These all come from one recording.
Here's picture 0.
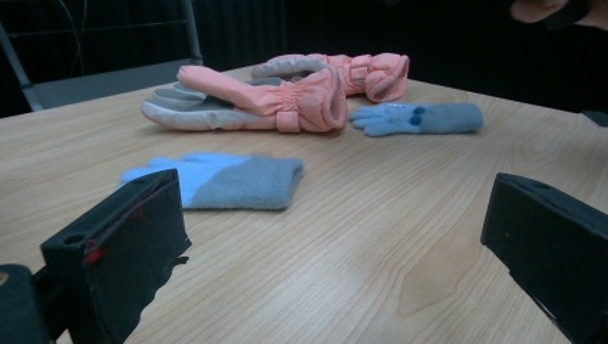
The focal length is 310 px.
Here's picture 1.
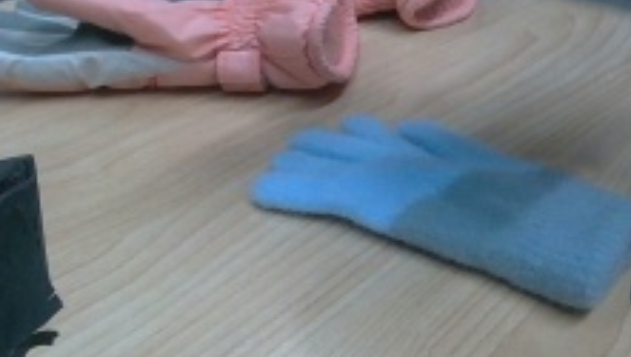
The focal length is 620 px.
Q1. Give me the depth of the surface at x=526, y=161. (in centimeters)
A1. 26.0

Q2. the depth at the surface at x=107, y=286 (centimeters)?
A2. 19.6

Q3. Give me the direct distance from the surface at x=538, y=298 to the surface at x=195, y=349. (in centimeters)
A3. 10.3

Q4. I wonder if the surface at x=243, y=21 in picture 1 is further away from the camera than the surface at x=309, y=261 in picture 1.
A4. yes

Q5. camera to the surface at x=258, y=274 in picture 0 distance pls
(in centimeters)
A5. 16.6

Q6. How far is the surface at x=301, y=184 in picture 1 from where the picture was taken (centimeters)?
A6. 23.3

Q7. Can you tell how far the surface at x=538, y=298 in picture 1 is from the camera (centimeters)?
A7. 19.1

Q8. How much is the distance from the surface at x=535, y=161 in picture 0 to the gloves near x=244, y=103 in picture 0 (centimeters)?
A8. 26.5

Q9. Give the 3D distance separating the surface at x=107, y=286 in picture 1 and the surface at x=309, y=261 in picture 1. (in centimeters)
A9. 6.6

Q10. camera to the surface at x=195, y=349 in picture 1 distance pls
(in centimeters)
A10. 17.4

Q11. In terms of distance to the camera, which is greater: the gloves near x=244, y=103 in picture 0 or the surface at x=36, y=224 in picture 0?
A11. gloves near x=244, y=103 in picture 0

